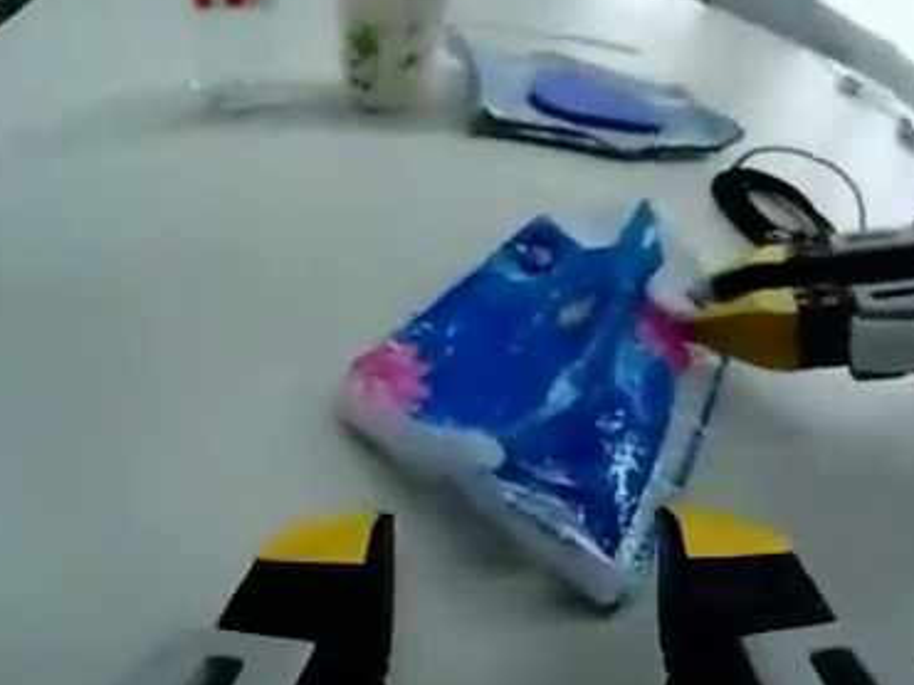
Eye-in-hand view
### If I put my fingers on the left side of the blue packet at pixel (x=547, y=389), from the camera's view, are they between the blue packet at pixel (x=547, y=389) and the paper cup?
yes

### Someone behind the camera is looking at the paper cup. Which way should they turn their head to see the blue packet at pixel (x=547, y=389), left or right?
right

